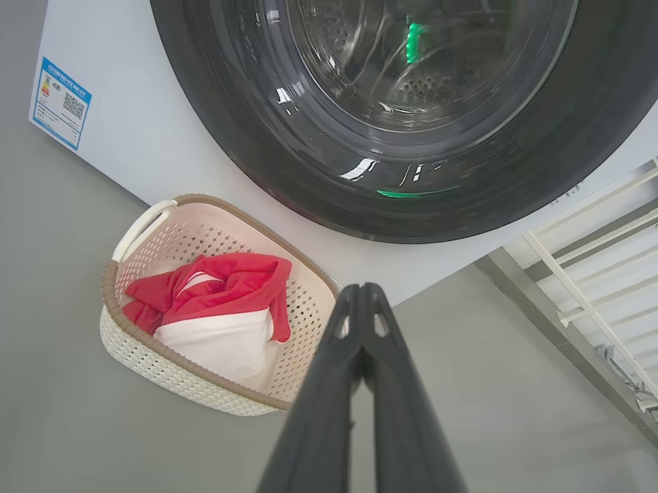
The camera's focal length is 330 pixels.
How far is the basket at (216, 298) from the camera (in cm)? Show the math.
True size ≈ 26.2 cm
Edges: (171, 390), (256, 220)
Apparent size = √((256 − 171)² + (390 − 220)²) = 190 px
Depth = focal length × true size ÷ apparent size = 330 × 26.2 ÷ 190 = 45.5 cm
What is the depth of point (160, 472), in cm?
39.6
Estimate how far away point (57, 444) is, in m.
0.337
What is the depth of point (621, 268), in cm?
161.6
